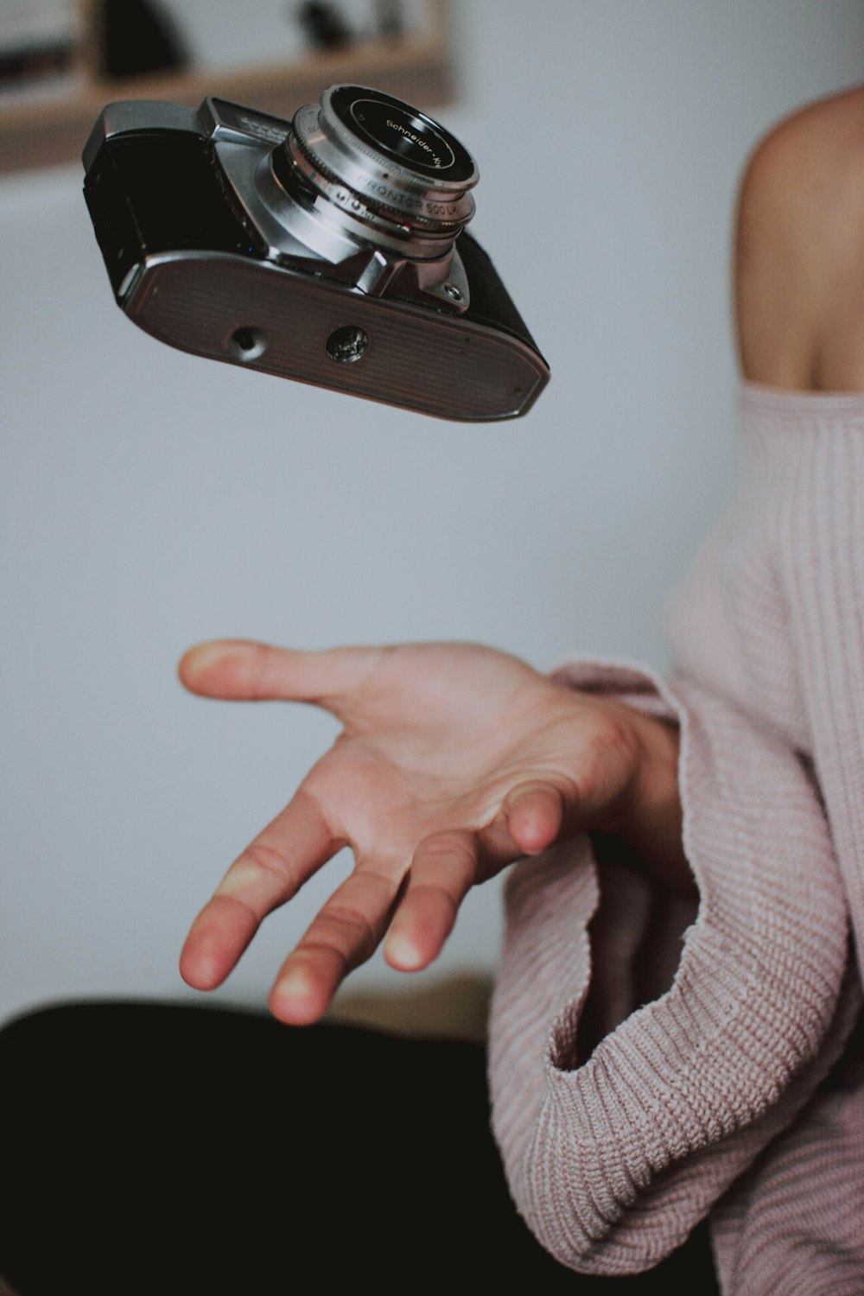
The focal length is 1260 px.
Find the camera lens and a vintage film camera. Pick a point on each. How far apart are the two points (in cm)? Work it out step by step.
Camera lens: at (378, 171), depth ≈ 29.8 cm
Vintage film camera: at (310, 249), depth ≈ 29.5 cm
Difference across the image ≈ 2.5 cm
Depth difference = 29.8 − 29.5 = 0.3 cm
Distance = √(difference across the image² + depth difference²) = √(2.5² + 0.3²) = 2.5 cm
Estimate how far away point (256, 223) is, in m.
0.297
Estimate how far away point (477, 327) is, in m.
0.318
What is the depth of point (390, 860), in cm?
42.2
